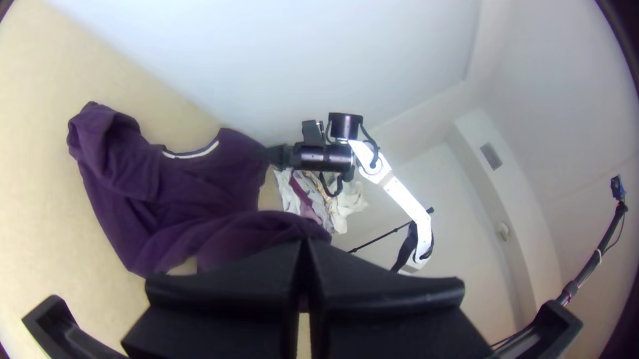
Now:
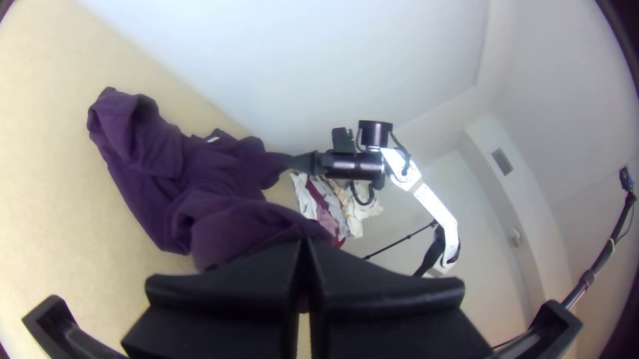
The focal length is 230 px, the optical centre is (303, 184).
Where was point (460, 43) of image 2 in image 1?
[450, 38]
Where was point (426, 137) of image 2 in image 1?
[413, 131]
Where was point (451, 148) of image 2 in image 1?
[439, 141]
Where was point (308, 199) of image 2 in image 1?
[291, 195]
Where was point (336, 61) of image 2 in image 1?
[320, 56]
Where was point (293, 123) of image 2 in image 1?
[277, 119]
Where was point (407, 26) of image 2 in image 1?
[394, 21]
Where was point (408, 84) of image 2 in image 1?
[395, 78]
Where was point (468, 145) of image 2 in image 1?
[456, 138]
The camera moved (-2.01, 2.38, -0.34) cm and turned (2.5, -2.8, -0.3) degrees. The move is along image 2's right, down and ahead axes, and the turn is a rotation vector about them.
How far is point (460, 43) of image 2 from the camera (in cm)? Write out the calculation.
In image 1: (450, 38)
Lens distortion: too large to triangulate
Estimated depth: about 75.8 cm
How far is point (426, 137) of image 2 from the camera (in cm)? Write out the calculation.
In image 1: (413, 131)
Lens distortion: too large to triangulate
Estimated depth: about 149.3 cm
